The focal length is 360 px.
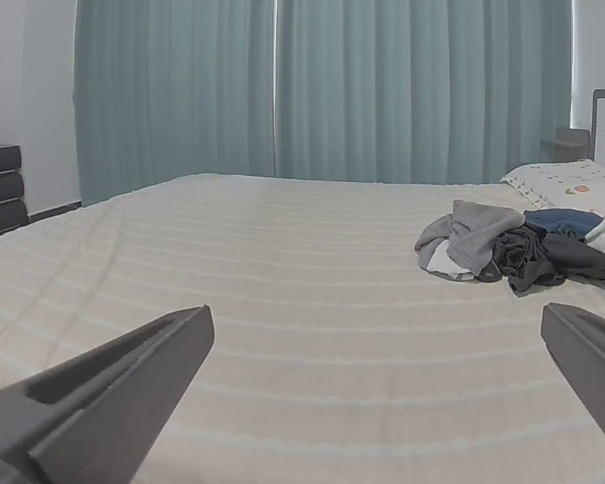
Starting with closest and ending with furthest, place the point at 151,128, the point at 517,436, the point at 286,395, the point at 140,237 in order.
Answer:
1. the point at 517,436
2. the point at 286,395
3. the point at 140,237
4. the point at 151,128

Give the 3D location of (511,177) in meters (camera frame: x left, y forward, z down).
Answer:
(-0.930, 1.417, -0.252)

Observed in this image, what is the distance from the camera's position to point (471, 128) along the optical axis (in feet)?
5.591

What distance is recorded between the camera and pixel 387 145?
1.863m

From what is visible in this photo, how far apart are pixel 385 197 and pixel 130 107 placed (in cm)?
185.7

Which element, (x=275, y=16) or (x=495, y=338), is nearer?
(x=495, y=338)

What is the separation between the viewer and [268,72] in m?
1.901

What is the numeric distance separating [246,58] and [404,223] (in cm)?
146.0

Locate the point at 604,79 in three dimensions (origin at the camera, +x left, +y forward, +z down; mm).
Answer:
(-1333, 1117, -647)

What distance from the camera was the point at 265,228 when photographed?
3.473 ft

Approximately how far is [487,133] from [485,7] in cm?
70.4

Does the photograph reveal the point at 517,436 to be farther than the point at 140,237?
No

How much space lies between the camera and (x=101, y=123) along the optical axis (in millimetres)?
2345

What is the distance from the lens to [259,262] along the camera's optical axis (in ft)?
2.741

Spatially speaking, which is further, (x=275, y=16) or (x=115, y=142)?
(x=115, y=142)

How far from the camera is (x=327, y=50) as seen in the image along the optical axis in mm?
1770

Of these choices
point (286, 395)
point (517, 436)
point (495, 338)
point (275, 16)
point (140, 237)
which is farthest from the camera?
point (275, 16)

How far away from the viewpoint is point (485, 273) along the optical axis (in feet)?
2.226

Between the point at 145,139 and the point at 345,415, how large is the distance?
7.593 ft

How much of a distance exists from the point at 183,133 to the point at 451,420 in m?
2.195

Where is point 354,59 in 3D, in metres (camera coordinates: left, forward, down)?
(-0.258, 1.748, -0.969)

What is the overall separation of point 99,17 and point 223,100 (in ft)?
3.978

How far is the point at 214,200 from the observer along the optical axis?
1.357 metres
